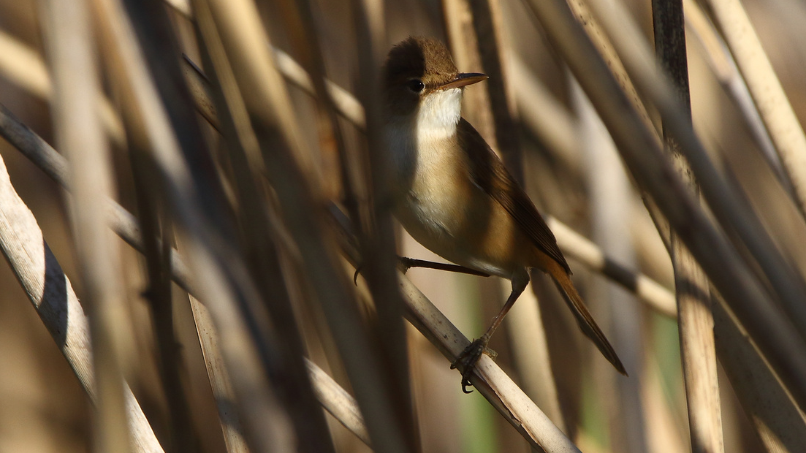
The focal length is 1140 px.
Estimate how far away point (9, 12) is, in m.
0.380
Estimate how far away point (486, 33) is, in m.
0.286
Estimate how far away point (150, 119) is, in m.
0.173
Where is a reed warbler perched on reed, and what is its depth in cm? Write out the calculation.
Pixel: (465, 189)
Edges: (390, 52), (624, 373)
Size in pixels = sqrt((624 - 390)^2 + (373 - 52)^2) = 397 px
Real size ≈ 11.5 cm
Distance from the camera = focal length * real size / size in pixels = 1140 * 11.5 / 397 = 33.0 cm
